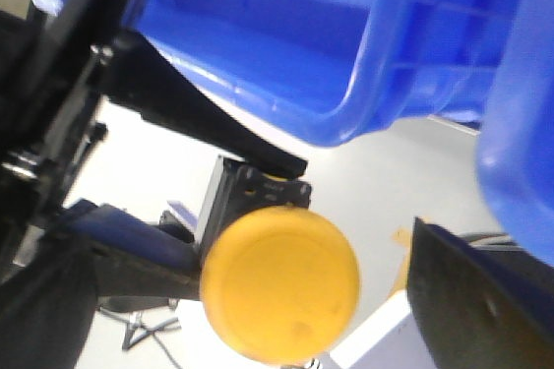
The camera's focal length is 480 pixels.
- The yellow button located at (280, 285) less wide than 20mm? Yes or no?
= No.
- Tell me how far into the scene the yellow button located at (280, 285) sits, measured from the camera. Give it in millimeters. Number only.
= 119
